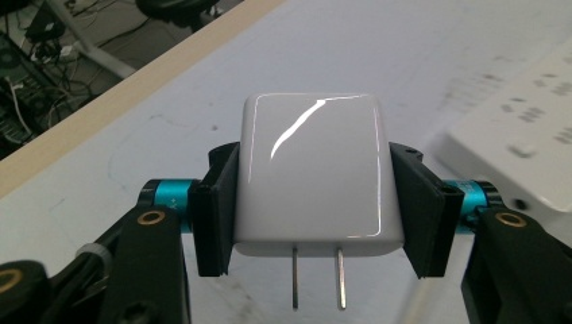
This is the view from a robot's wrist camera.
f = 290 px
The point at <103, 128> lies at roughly 29.0 centimetres from the camera.
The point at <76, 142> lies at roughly 29.0 centimetres from the camera.
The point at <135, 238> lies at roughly 6.2 centimetres from the camera.
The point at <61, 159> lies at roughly 27.1 centimetres from the camera.
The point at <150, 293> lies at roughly 4.9 centimetres from the camera.
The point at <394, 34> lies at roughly 33.0 centimetres from the camera.
